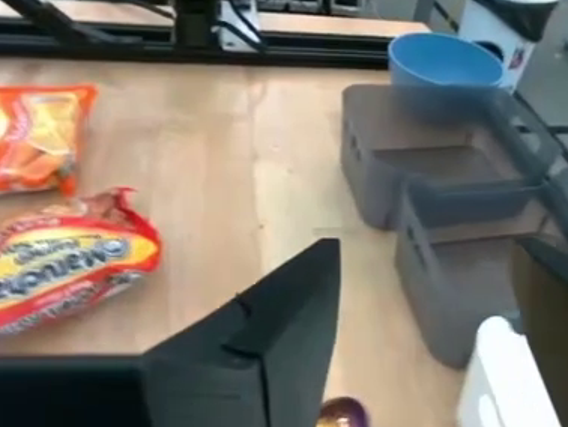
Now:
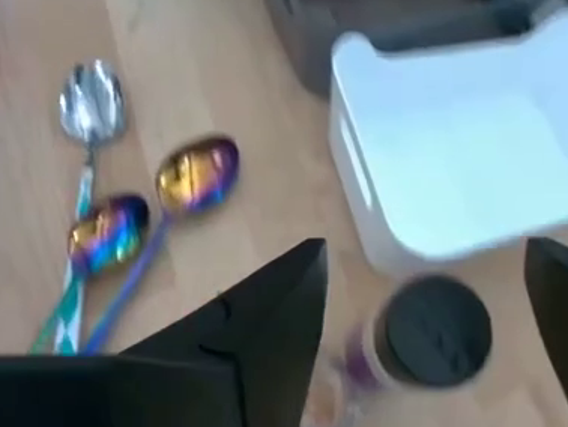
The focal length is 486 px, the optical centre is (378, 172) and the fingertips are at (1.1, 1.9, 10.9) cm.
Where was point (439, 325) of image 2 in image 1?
out of view
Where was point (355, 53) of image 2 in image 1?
[495, 331]
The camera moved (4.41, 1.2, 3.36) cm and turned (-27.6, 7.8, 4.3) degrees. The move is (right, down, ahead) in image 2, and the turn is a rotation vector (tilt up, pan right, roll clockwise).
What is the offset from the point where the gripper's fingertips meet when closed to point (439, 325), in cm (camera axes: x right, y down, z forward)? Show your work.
In image 1: out of view, so can't triangulate
Depth ~ 18.7 cm
Right of the camera = (x - centre x) * depth / focal length = (439 - 378) * 18.7 / 486 = 2.3 cm
Down from the camera = (y - centre y) * depth / focal length = (325 - 172) * 18.7 / 486 = 5.9 cm
From the fingertips = (right, down, depth) - fingertips = (2.3, 5.9, 18.7) - (1.1, 1.9, 10.9) = (1.2, 4.0, 7.8) cm
Between the fingers? no
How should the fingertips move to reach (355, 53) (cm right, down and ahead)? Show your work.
In image 1: (495, 331)
Lens distortion: small
With the camera's turn undone = (495, 331) rotated by (27.6, -7.8, -4.3) degrees = (425, 84)
Disparity in x = 425 - 355 = 70 px
Pixels from centre = 425 - 378 = 47 px
Depth = (focal length * move right - pixels from centre * move ahead) / disparity = (486 * 4.41 - 47 * 3.36) / 70 = (2143.26 - 157.92) / 70 = 1985.34 / 70 = 28.4 cm
Right of the camera = (x - centre x) * depth / focal length = (355 - 378) * 28.4 / 486 = -1.3 cm
Down from the camera = (y - centre y) * depth / focal length = (53 - 172) * 28.4 / 486 = -7.0 cm
From the fingertips = (right, down, depth) - fingertips = (-1.3, -7.0, 28.4) - (1.1, 1.9, 10.9) = (-2.4, -8.9, 17.5) cm
Between the fingers? no
